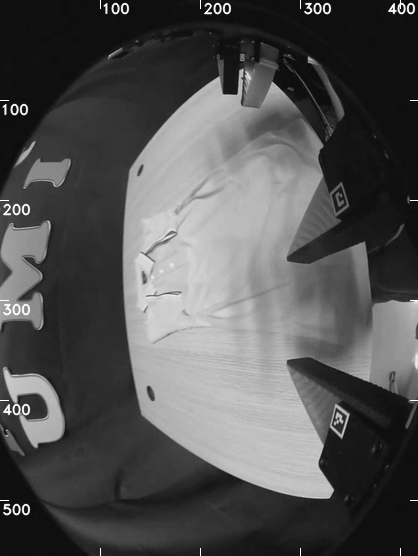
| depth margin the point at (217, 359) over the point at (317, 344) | 108 mm. |
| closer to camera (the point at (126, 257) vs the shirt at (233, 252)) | The shirt at (233, 252). |
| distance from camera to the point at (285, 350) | 205 mm. |
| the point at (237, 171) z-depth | 273 mm. |
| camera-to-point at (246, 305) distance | 246 mm. |
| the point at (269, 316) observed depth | 223 mm. |
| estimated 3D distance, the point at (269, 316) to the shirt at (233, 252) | 105 mm. |
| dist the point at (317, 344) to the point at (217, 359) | 176 mm. |
